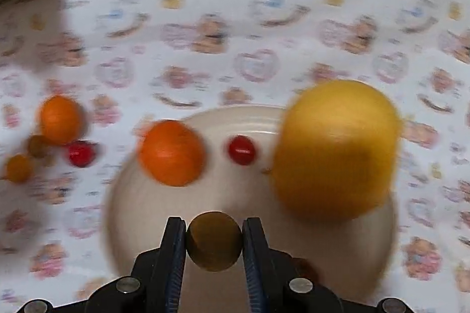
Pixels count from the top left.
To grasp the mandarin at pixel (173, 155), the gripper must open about 1.9 inches.
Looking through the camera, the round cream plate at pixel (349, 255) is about 6.8 inches away.
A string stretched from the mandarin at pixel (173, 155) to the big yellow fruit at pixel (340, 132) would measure 4.4 inches.
